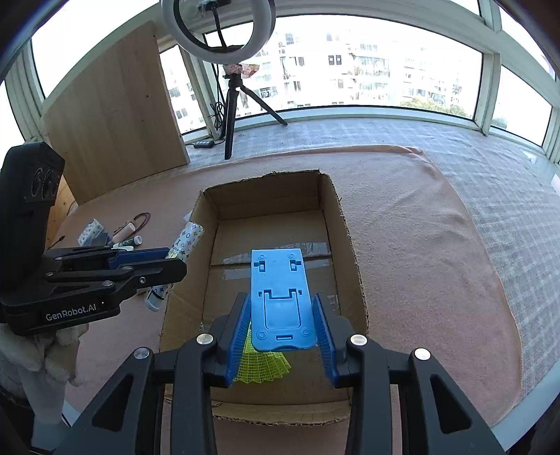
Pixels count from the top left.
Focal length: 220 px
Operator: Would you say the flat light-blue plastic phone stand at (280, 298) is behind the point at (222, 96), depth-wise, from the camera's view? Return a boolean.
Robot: False
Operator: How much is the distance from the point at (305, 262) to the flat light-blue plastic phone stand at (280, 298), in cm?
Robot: 12.9 cm
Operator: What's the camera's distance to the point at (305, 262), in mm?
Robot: 252 mm
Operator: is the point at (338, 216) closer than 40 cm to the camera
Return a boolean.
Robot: True
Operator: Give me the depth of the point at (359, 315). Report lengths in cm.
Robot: 15.6 cm
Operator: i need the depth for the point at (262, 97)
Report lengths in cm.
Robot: 49.4 cm
